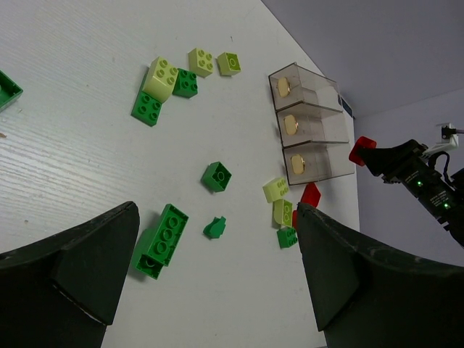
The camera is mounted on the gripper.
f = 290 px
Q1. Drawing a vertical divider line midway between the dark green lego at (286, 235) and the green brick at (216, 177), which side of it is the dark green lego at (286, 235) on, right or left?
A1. right

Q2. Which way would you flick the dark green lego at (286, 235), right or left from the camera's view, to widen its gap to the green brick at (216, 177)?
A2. right

